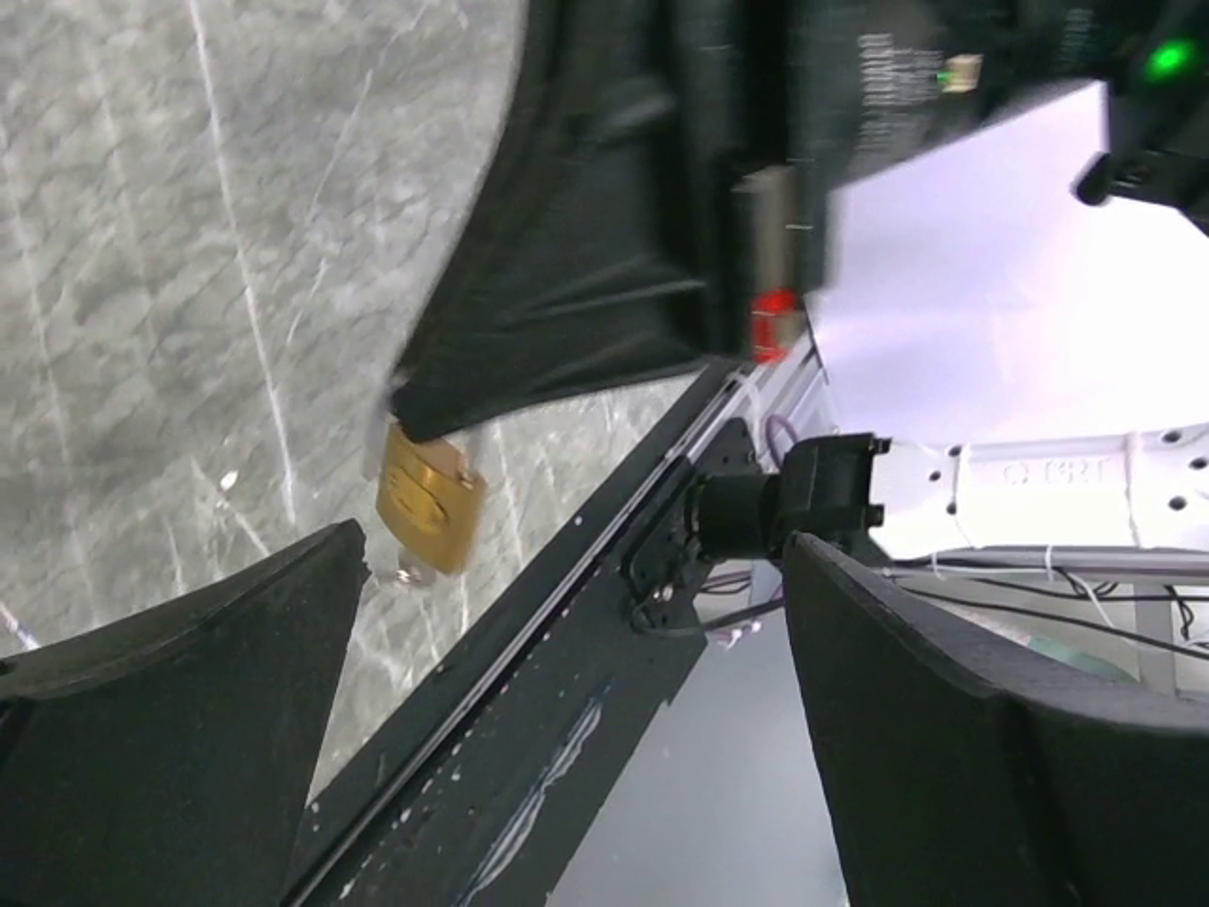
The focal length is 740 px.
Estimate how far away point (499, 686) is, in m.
0.403
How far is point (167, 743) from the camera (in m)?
0.082
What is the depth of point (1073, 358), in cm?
64.6
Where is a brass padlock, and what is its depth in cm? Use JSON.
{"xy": [429, 486], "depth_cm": 19.1}
